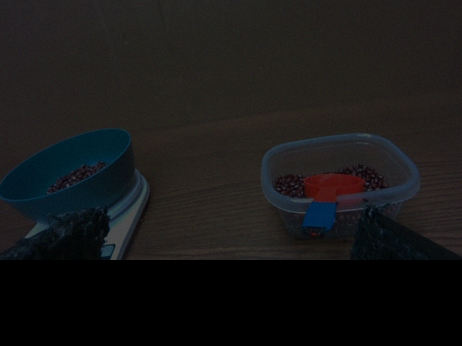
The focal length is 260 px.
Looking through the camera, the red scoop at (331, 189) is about 25.4 cm away.
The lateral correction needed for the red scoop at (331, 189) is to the right.
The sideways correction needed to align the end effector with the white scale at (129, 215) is 14.3 cm to the left.
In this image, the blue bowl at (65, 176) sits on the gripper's left.
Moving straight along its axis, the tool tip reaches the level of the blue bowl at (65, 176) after 26.7 cm.
